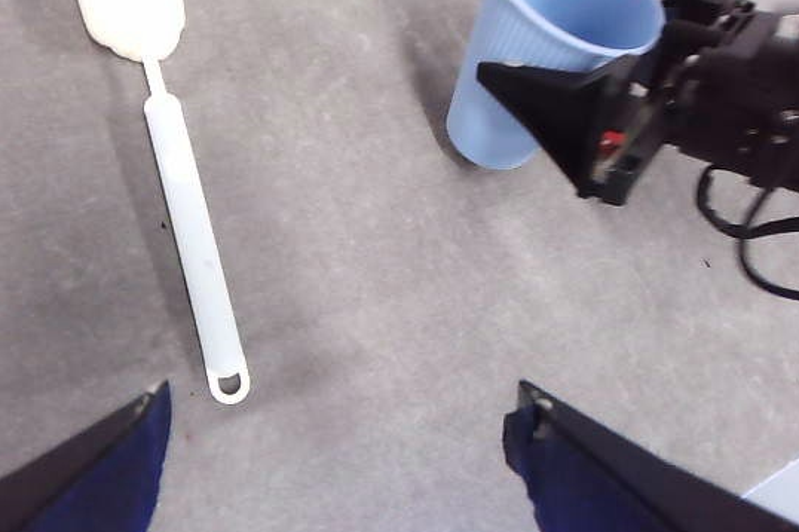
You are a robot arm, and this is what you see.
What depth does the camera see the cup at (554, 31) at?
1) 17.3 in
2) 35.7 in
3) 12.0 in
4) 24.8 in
3) 12.0 in
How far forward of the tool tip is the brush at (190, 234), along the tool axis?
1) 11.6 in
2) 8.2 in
2) 8.2 in
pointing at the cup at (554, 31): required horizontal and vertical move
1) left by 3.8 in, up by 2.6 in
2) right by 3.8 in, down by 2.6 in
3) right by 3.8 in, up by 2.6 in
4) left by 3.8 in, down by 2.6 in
3) right by 3.8 in, up by 2.6 in
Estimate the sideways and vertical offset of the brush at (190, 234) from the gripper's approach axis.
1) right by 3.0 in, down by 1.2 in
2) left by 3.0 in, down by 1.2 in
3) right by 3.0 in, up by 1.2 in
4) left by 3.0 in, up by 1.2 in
2) left by 3.0 in, down by 1.2 in
